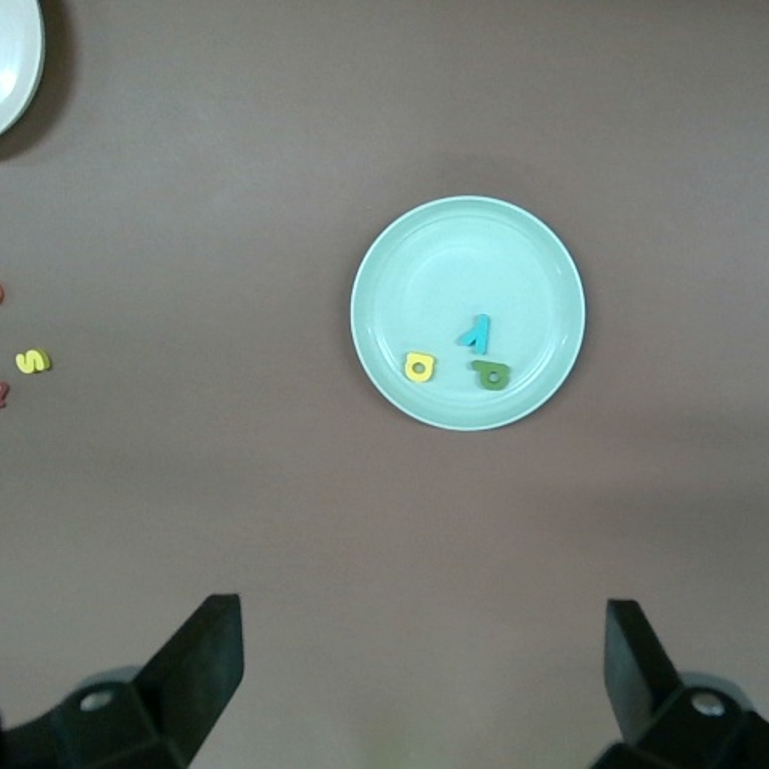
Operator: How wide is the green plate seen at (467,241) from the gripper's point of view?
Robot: About 20.0 cm.
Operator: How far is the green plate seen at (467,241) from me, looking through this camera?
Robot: About 53.2 cm.
